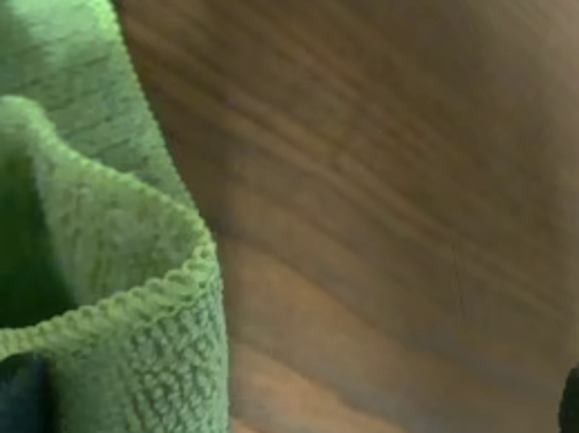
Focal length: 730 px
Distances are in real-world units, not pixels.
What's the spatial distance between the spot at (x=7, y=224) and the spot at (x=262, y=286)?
8.2 cm
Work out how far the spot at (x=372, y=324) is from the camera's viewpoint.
23.9 cm
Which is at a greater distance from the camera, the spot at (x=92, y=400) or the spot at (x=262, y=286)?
the spot at (x=262, y=286)
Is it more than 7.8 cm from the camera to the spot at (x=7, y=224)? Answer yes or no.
yes
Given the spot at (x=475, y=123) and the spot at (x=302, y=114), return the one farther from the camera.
the spot at (x=475, y=123)
